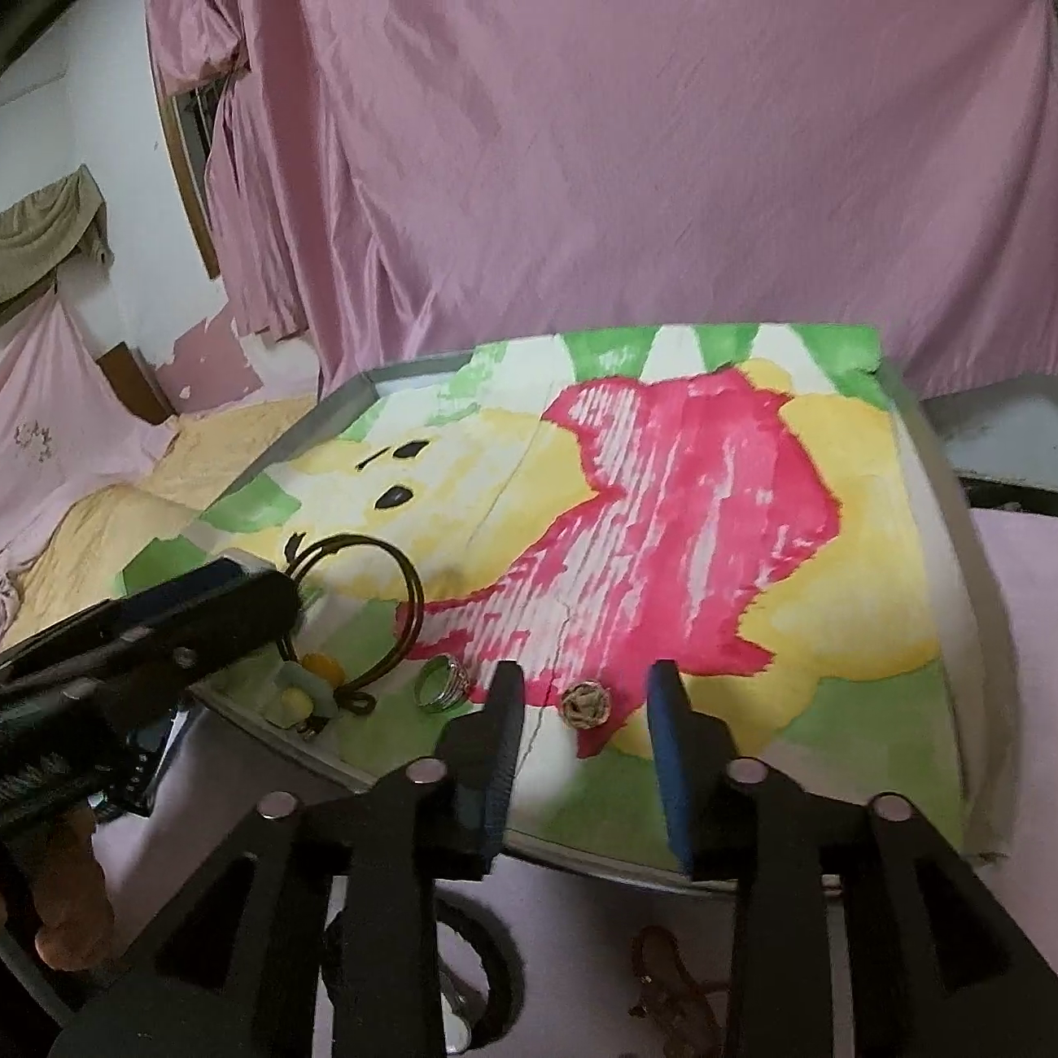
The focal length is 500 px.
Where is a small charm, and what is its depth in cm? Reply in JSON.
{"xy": [586, 703], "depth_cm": 14.0}
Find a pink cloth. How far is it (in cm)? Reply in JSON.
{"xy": [474, 174], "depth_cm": 67.7}
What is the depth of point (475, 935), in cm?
9.8
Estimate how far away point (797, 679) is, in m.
0.135
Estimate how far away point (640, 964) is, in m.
0.088
